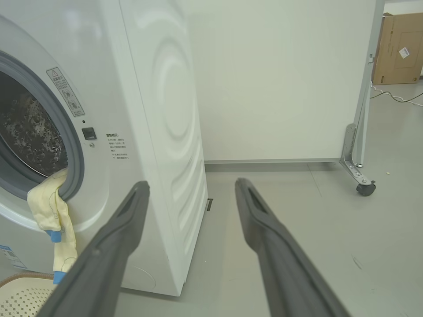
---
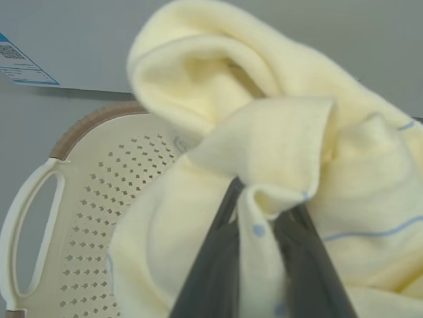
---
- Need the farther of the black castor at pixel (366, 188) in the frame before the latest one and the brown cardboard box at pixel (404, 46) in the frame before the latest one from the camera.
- the brown cardboard box
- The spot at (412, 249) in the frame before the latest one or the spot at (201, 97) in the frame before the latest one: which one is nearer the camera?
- the spot at (412, 249) in the frame before the latest one
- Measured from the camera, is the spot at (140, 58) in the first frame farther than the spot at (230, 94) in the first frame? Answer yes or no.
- no
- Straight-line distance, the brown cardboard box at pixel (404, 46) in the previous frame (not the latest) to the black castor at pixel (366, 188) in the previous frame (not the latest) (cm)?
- approximately 215.6 cm
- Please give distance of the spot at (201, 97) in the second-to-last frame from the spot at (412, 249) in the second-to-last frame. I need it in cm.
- approximately 88.1 cm
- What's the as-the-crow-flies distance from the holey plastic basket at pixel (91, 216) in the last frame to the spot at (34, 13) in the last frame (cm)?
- approximately 19.9 cm
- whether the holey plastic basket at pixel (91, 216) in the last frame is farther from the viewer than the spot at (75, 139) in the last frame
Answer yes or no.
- yes
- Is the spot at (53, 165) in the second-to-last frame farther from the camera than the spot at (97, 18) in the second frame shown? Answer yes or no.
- yes
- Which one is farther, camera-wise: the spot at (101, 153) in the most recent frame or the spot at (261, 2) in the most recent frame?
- the spot at (101, 153) in the most recent frame
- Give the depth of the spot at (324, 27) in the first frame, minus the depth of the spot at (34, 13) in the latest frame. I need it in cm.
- 50.1 cm
